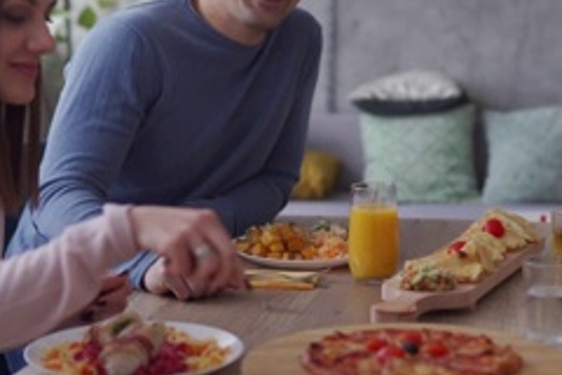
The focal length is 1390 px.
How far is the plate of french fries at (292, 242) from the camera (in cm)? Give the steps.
Edge pixels: (236, 242), (348, 246)
Physical size: about 18.4 cm
Apparent size = sqrt((348 - 236)^2 + (246 - 242)^2) = 112 px
Depth = focal length * physical size / apparent size = 1390 * 18.4 / 112 = 228.4 cm
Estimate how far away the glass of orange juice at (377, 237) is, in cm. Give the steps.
Edge pixels: (373, 181), (373, 280)
Physical size: about 15.1 cm
Apparent size = 280 - 181 = 99 px
Depth = focal length * physical size / apparent size = 1390 * 15.1 / 99 = 212.0 cm
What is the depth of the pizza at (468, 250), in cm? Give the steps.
Edge pixels: (410, 290), (527, 219)
Physical size: about 20.5 cm
Apparent size = sqrt((527 - 410)^2 + (290 - 219)^2) = 137 px
Depth = focal length * physical size / apparent size = 1390 * 20.5 / 137 = 208.0 cm
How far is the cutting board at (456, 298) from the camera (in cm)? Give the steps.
Edge pixels: (370, 320), (539, 244)
Physical size: about 25.4 cm
Apparent size = sqrt((539 - 370)^2 + (320 - 244)^2) = 185 px
Depth = focal length * physical size / apparent size = 1390 * 25.4 / 185 = 190.8 cm
